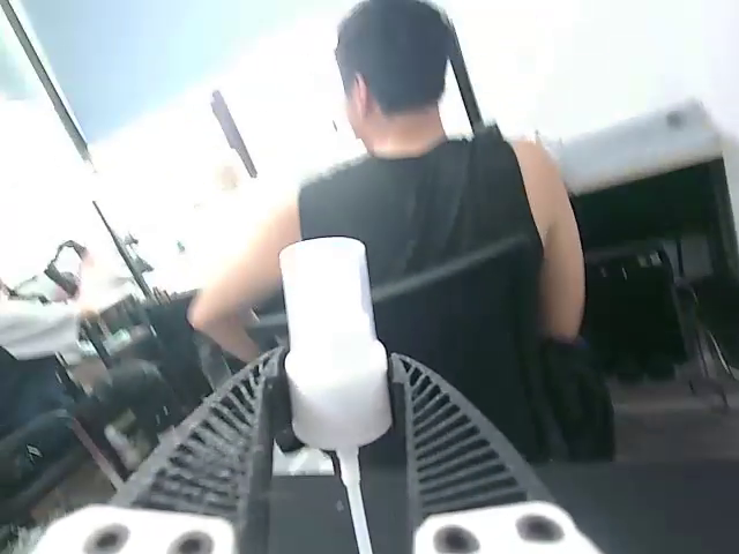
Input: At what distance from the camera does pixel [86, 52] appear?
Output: 181.6 centimetres.
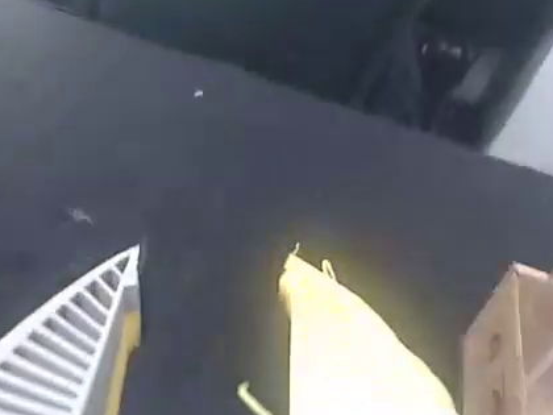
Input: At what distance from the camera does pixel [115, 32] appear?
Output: 44.6 centimetres.
